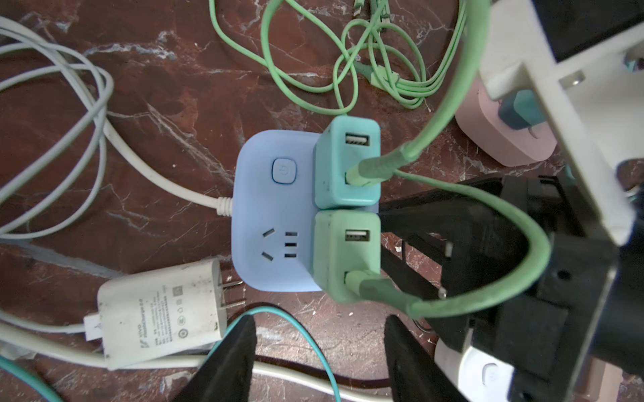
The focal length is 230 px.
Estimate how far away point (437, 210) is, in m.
0.10
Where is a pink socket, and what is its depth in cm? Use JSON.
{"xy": [495, 132], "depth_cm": 19.6}
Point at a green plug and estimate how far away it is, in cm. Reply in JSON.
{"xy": [343, 254], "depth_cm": 10.4}
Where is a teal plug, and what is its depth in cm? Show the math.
Position in the image: (344, 163)
Opposite edges: (347, 116), (347, 206)
Size in pixels = 206 - 116 = 90 px
True size ~ 4.0 cm
Depth = focal length * true size / size in pixels = 230 * 4.0 / 90 = 10.2 cm
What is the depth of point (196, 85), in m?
0.16
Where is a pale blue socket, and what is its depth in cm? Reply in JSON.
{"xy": [272, 215], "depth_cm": 14.3}
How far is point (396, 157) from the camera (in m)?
0.07
